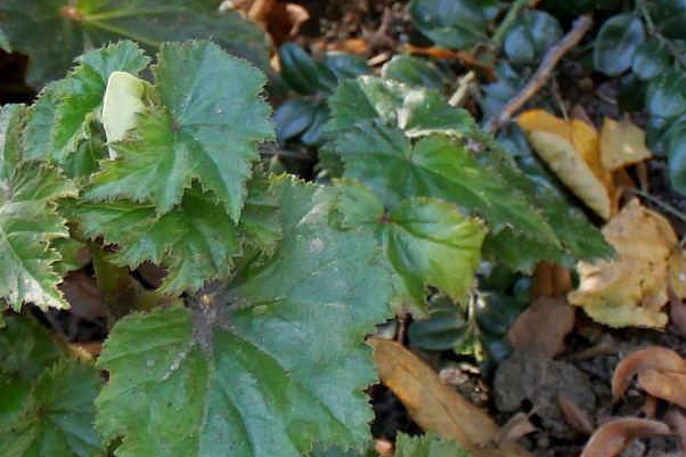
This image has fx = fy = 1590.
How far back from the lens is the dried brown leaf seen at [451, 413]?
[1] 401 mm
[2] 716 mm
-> [2]
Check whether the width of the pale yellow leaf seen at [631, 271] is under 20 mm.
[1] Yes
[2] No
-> [2]
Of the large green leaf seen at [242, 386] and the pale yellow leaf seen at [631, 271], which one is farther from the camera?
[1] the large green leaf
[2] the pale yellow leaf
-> [2]
